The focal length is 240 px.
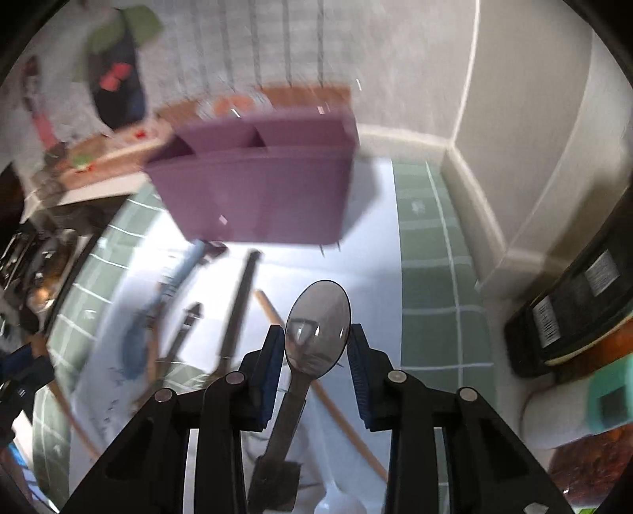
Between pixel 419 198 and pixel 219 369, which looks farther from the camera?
pixel 419 198

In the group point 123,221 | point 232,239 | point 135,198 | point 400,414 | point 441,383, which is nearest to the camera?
point 400,414

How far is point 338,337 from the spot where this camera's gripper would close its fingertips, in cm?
1.8

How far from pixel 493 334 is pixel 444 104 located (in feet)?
0.916

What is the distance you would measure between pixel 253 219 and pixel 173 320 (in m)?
0.119

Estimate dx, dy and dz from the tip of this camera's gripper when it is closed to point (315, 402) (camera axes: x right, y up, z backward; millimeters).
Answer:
(-1, -59, -27)

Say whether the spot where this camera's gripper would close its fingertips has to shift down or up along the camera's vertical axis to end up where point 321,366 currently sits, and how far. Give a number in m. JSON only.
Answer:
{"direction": "down", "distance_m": 0.020}

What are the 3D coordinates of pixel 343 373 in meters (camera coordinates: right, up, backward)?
(0.021, -0.078, -0.168)

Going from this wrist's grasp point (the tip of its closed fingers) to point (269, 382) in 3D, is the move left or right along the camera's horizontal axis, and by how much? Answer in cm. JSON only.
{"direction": "left", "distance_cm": 1.7}

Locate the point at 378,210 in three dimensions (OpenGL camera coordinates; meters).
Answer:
(0.070, 0.065, -0.258)

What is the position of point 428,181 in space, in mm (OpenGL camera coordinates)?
(141, 108, -266)

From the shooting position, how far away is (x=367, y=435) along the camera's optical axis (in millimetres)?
139

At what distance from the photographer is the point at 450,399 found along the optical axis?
65 mm

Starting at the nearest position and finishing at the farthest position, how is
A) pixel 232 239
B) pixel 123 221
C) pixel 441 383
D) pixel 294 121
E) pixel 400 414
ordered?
pixel 400 414 → pixel 441 383 → pixel 294 121 → pixel 232 239 → pixel 123 221

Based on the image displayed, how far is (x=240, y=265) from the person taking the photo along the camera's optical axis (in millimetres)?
226

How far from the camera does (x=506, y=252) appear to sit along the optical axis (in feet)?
0.528

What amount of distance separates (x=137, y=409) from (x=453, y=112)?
47.8cm

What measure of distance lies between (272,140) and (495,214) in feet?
0.748

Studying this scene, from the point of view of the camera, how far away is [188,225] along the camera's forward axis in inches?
8.73

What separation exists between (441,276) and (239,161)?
19.2cm

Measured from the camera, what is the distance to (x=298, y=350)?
13.8 centimetres

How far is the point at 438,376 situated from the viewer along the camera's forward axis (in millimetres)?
154

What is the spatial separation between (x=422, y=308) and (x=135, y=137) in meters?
0.523

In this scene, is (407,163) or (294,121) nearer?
(294,121)

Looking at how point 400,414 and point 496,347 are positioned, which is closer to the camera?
point 400,414

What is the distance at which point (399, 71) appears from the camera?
209mm

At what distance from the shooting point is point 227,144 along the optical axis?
0.712ft
